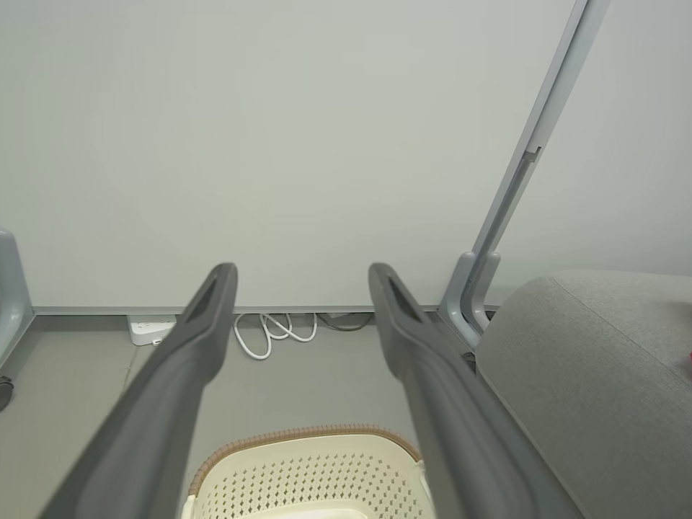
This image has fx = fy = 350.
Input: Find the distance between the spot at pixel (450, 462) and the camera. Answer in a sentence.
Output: The spot at pixel (450, 462) lies at roughly 54 millimeters from the camera.
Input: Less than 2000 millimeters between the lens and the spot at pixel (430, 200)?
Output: yes
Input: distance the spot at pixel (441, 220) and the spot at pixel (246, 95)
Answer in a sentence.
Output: The estimated distance from the spot at pixel (246, 95) to the spot at pixel (441, 220) is 485 millimeters.
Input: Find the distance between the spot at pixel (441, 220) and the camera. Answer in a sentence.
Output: The distance between the camera and the spot at pixel (441, 220) comes out to 801 millimeters.
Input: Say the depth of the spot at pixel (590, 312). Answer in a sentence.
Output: The distance from the camera to the spot at pixel (590, 312) is 542 millimeters.
